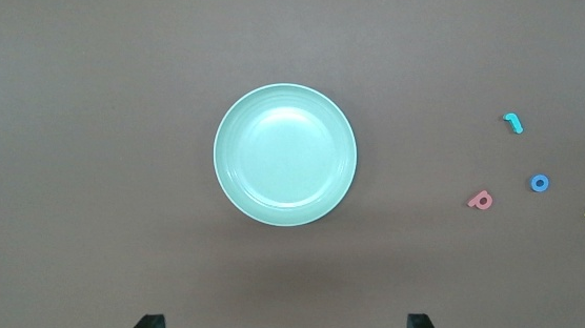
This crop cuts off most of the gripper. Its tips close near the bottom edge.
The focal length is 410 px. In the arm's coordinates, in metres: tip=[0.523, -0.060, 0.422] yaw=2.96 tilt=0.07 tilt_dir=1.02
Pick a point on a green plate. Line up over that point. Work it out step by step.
Green plate: at (285, 148)
Spot straight below the gripper: (313, 168)
Offset right in the picture ≈ -0.040 m
Offset up in the picture ≈ 0.028 m
Picture right, in the arm's axes = (cos(yaw), sin(yaw)) = (cos(2.96), sin(2.96)) = (-0.984, 0.181)
Picture up, in the arm's axes = (-sin(yaw), cos(yaw)) = (-0.181, -0.984)
Move = offset right × picture right + offset up × picture up = -0.040 × (-0.984, 0.181) + 0.028 × (-0.181, -0.984) = (0.034, -0.035) m
New position = tip + move = (0.523, -0.060) + (0.034, -0.035) = (0.557, -0.095) m
Length of the move = √(0.034² + (-0.035)²) = 0.049 m
Lined up to begin with (within 0.02 m)? 0.049 ≥ 0.02, so no
